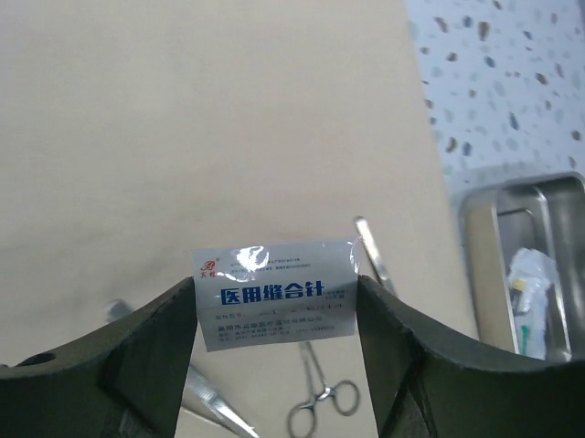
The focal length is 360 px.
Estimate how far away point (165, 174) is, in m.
0.243
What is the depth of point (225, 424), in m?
0.249
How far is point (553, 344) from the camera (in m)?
0.409
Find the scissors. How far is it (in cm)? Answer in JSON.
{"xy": [330, 391], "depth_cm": 28.4}
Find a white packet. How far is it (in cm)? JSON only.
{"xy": [279, 292], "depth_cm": 14.2}
